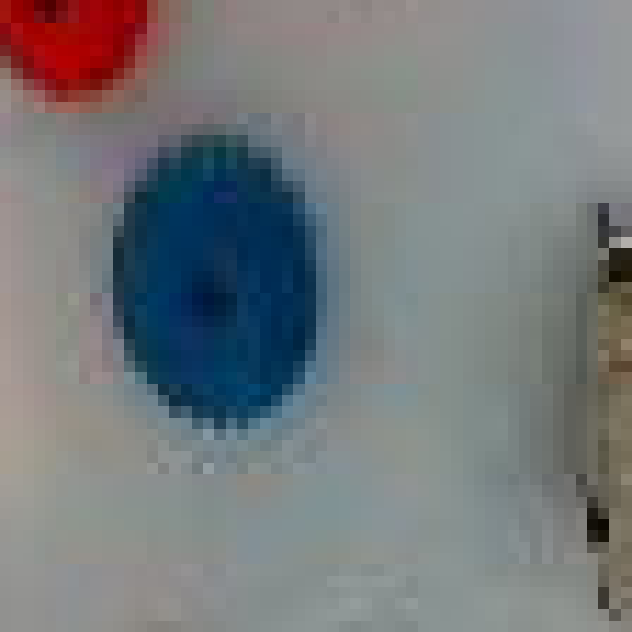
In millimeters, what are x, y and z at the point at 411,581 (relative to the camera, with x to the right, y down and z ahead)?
(37, 104, 324)

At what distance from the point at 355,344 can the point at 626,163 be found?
4.41 inches

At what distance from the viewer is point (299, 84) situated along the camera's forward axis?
0.275m

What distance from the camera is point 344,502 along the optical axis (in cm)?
31.7

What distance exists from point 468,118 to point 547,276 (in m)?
0.061

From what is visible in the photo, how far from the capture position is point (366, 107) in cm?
27.4

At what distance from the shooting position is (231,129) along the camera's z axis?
28.4cm

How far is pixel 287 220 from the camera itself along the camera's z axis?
283 mm

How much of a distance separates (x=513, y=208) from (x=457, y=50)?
56mm

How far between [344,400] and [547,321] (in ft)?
0.256

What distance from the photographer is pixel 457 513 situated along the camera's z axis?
1.027ft

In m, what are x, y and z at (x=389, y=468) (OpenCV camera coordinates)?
(0.027, 0.056, 0.311)

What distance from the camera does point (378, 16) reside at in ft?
0.868

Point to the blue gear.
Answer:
(220,276)

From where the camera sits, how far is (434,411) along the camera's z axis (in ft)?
1.000
